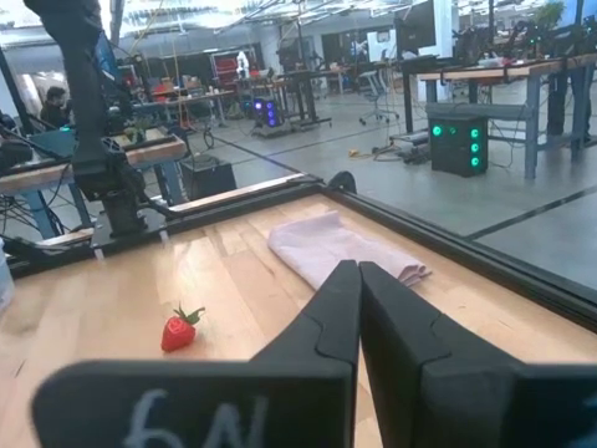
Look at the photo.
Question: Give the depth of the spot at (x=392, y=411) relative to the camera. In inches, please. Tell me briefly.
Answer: The camera sees the spot at (x=392, y=411) at a depth of 2.9 inches.

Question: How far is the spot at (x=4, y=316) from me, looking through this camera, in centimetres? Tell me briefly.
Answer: The range from the camera to the spot at (x=4, y=316) is 54.8 centimetres.

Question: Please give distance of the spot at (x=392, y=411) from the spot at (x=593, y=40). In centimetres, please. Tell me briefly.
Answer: Measured point to point, the spot at (x=392, y=411) and the spot at (x=593, y=40) are 442.5 centimetres apart.

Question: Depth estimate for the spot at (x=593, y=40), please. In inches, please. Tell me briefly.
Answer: Relative to the camera, the spot at (x=593, y=40) sits at a depth of 130.6 inches.

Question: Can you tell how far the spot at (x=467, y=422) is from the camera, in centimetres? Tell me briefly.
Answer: The range from the camera to the spot at (x=467, y=422) is 4.6 centimetres.

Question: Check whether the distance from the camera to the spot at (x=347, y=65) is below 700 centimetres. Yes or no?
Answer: Yes

